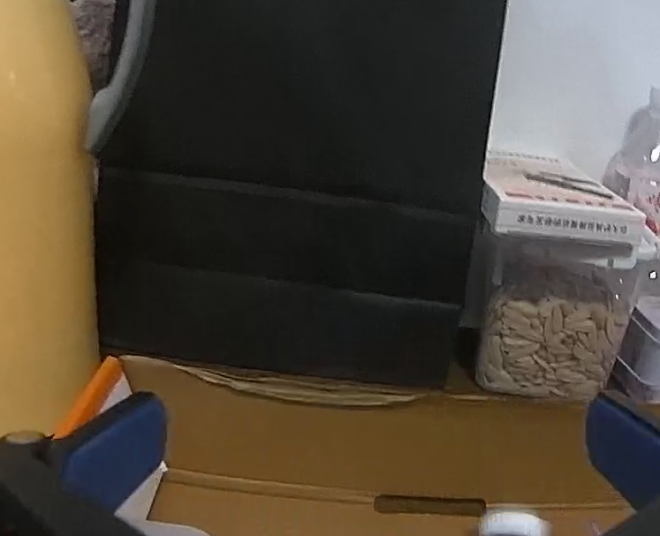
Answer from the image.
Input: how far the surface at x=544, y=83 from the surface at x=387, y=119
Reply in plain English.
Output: 17.6 cm
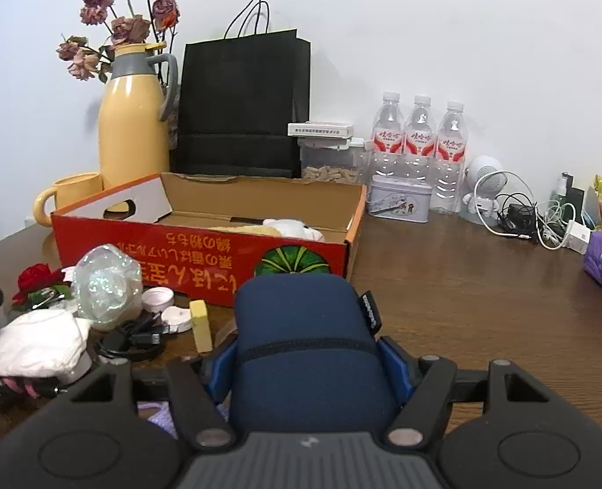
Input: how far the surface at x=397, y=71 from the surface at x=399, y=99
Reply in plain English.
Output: 5.9 cm
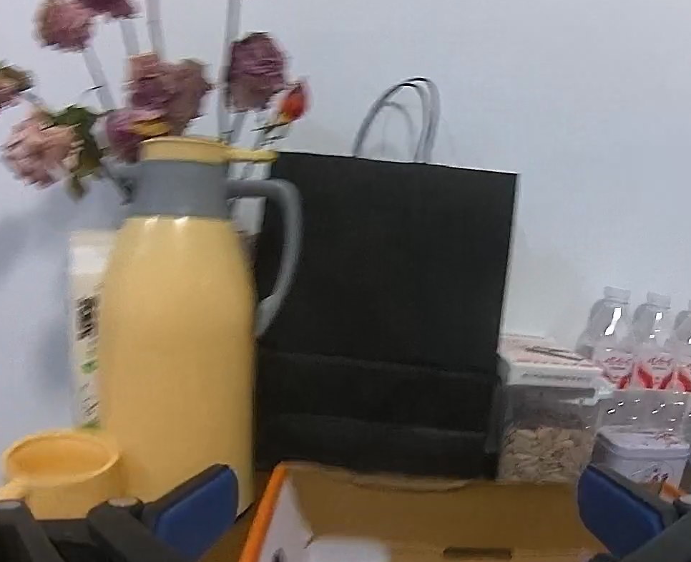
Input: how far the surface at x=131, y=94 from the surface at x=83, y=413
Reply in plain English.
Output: 29.8 cm
